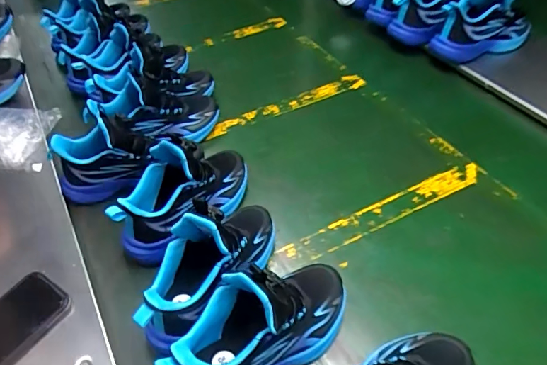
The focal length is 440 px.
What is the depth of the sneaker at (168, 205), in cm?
61.7
